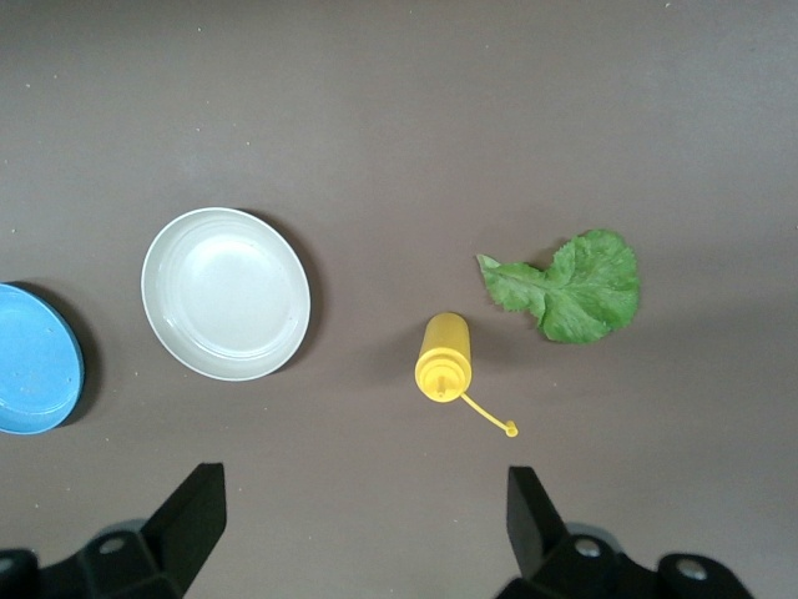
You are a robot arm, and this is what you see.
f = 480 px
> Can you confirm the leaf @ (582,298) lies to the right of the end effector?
yes
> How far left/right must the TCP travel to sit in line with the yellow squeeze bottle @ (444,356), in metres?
Close to 0.048 m right.
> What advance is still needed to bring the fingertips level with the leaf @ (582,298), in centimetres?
The leaf @ (582,298): 34.1 cm.
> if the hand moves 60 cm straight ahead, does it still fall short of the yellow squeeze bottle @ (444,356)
no
